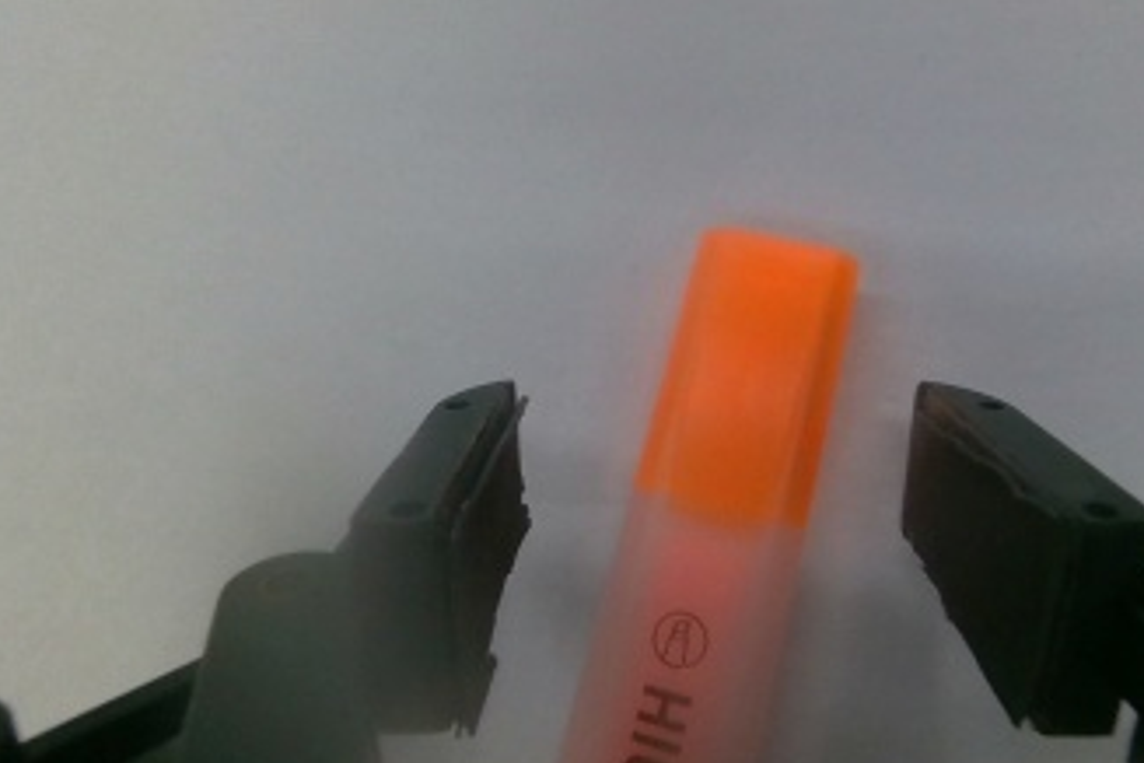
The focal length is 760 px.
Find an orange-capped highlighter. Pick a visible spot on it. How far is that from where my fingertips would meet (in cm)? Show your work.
Where the fingertips would meet: pixel (706, 431), depth ≈ 11.2 cm
Orange-capped highlighter: pixel (669, 719), depth ≈ 9.5 cm
Forward = object depth - fingertip depth = 9.5 - 11.2 = -1.7 cm
Right of the fingertips ≈ -0.6 cm
Down from the fingertips ≈ 3.5 cm
Total distance = √(forward² + right² + down²) = √((-1.7)² + (-0.6)² + 3.5²) = 3.9 cm
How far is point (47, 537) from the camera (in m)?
0.126
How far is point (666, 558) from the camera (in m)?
0.100
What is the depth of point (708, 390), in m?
0.105
